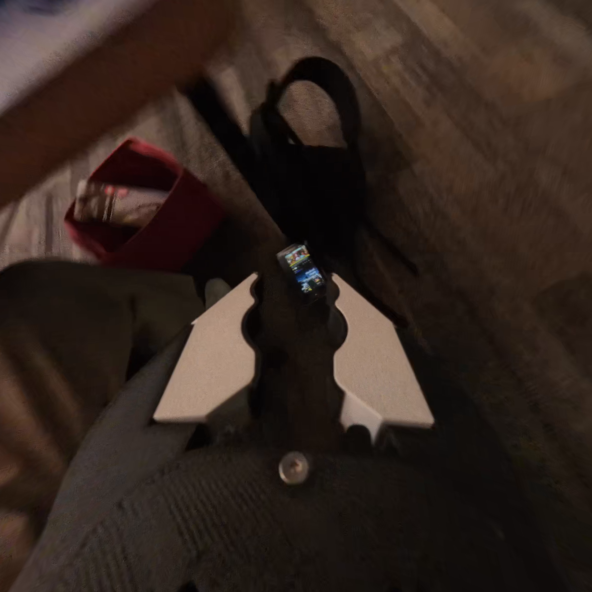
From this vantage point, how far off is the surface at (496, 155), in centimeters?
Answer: That's 72.6 centimeters.
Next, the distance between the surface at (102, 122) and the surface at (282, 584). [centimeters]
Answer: Approximately 18.5 centimeters.
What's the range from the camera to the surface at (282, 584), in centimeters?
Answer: The depth is 3.7 centimeters.
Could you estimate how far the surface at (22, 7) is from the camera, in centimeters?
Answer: Maybe 13.9 centimeters.
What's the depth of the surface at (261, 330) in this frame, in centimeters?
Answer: About 82.1 centimeters from the camera.
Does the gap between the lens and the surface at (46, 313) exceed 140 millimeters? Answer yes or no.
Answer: yes
